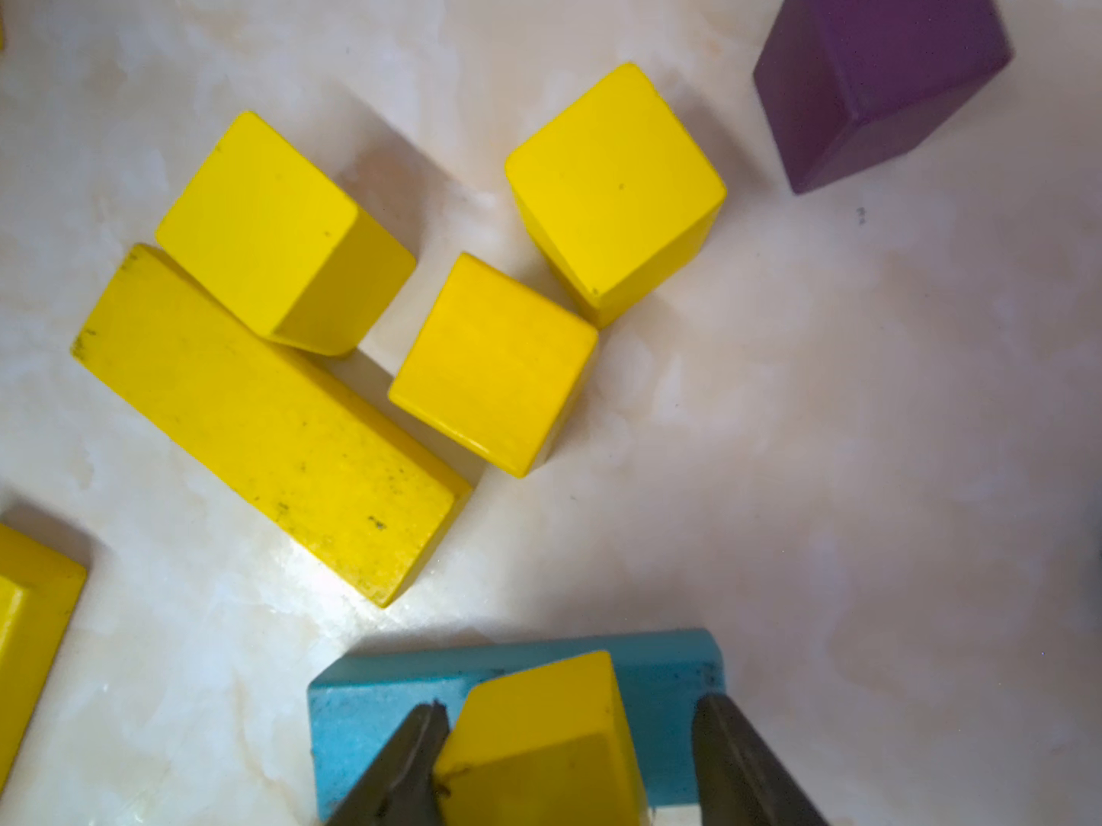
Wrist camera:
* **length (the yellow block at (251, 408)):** 4 in
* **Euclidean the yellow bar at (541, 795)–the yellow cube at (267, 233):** 4 in
